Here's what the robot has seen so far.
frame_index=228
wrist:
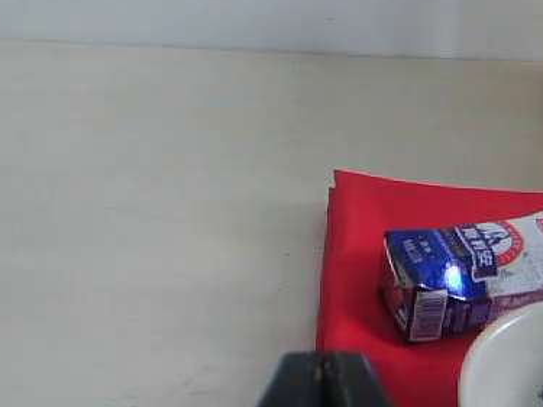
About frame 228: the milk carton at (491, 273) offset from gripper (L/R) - 8.1 cm right
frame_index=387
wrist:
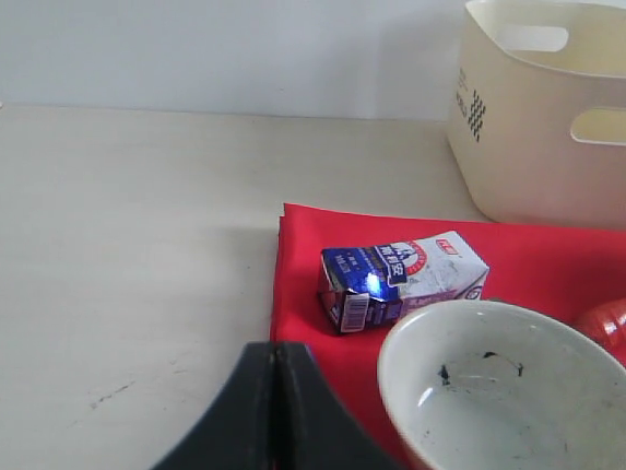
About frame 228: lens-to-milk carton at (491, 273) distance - 34.5 cm
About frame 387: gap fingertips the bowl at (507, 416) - 23.5 cm
